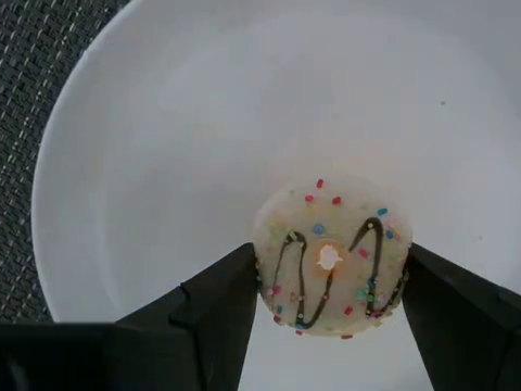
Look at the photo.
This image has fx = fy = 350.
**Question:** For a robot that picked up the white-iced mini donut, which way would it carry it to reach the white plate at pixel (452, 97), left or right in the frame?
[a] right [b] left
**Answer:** [a]

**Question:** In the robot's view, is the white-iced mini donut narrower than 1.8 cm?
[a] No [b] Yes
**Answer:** [a]

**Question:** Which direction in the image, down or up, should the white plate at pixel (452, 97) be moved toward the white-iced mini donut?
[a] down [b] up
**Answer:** [a]

